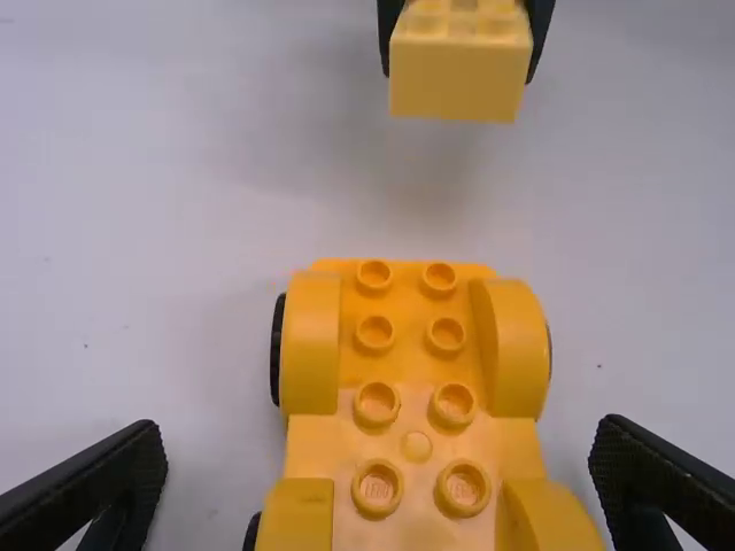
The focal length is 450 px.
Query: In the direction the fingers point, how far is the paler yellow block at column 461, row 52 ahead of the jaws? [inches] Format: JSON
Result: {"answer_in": 1.8}
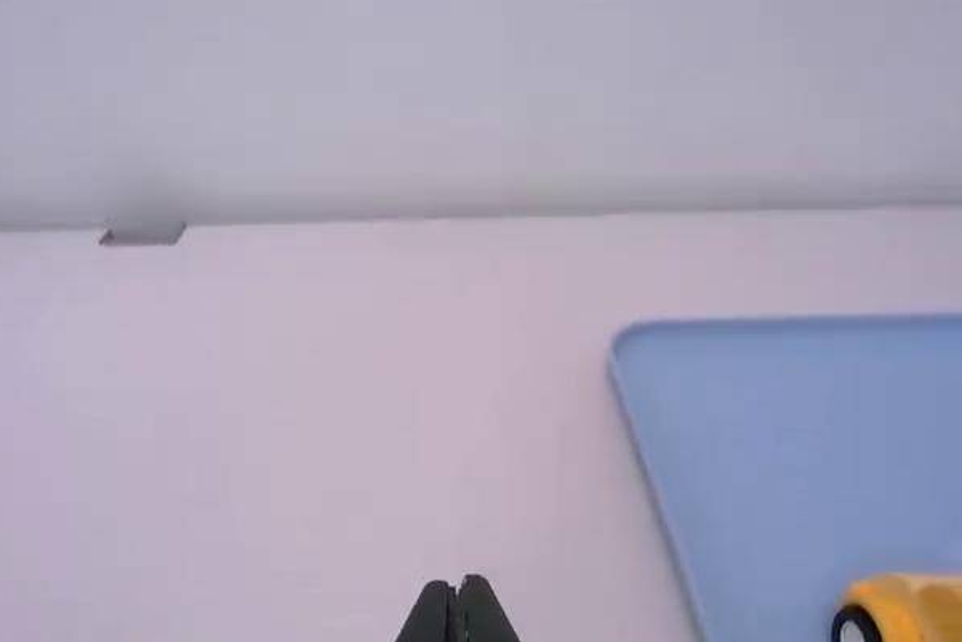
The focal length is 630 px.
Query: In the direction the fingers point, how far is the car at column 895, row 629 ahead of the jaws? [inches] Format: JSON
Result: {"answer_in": 3.3}
